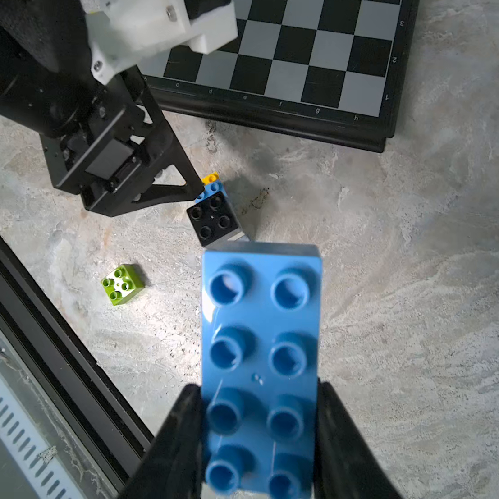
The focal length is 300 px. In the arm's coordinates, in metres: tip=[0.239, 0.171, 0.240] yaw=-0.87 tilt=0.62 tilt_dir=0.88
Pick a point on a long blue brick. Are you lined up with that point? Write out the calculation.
Long blue brick: pixel (260, 333)
Going straight down, the gripper lands at: (254, 398)
Offset right in the image ≈ 0.003 m
Offset up in the image ≈ 0.022 m
Image right, in the arm's axes = (cos(yaw), sin(yaw)) = (cos(-0.87), sin(-0.87)) = (0.645, -0.764)
Image up, in the arm's axes = (-sin(yaw), cos(yaw)) = (0.764, 0.645)
Move = offset right × image right + offset up × image up = 0.003 × (0.645, -0.764) + 0.022 × (0.764, 0.645) = (0.019, 0.012) m
Goal = tip + move = (0.239, 0.171) + (0.019, 0.012) = (0.258, 0.183) m
Length of the move = √(0.019² + 0.012²) = 0.022 m
Lined up (within 0.02 m)? 0.022 ≥ 0.02, so no
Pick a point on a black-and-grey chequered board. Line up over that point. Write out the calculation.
Black-and-grey chequered board: pixel (318, 42)
Going straight down, the gripper lands at: (254, 398)
Offset right in the image ≈ 0.040 m
Offset up in the image ≈ 0.260 m
Image right, in the arm's axes = (cos(yaw), sin(yaw)) = (cos(-0.87), sin(-0.87)) = (0.645, -0.764)
Image up, in the arm's axes = (-sin(yaw), cos(yaw)) = (0.764, 0.645)
Move = offset right × image right + offset up × image up = 0.040 × (0.645, -0.764) + 0.260 × (0.764, 0.645) = (0.224, 0.137) m
Goal = tip + move = (0.239, 0.171) + (0.224, 0.137) = (0.463, 0.308) m
Length of the move = √(0.224² + 0.137²) = 0.263 m
Lined up already (within 0.02 m)? 0.263 ≥ 0.02, so no
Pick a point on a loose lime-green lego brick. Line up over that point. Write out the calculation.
Loose lime-green lego brick: pixel (123, 283)
Going straight down, the gripper lands at: (254, 398)
Offset right in the image ≈ -0.174 m
Offset up in the image ≈ 0.023 m
Image right, in the arm's axes = (cos(yaw), sin(yaw)) = (cos(-0.87), sin(-0.87)) = (0.645, -0.764)
Image up, in the arm's axes = (-sin(yaw), cos(yaw)) = (0.764, 0.645)
Move = offset right × image right + offset up × image up = -0.174 × (0.645, -0.764) + 0.023 × (0.764, 0.645) = (-0.095, 0.148) m
Goal = tip + move = (0.239, 0.171) + (-0.095, 0.148) = (0.144, 0.319) m
Length of the move = √((-0.095)² + 0.148²) = 0.176 m
Lined up already (within 0.02 m)? 0.176 ≥ 0.02, so no
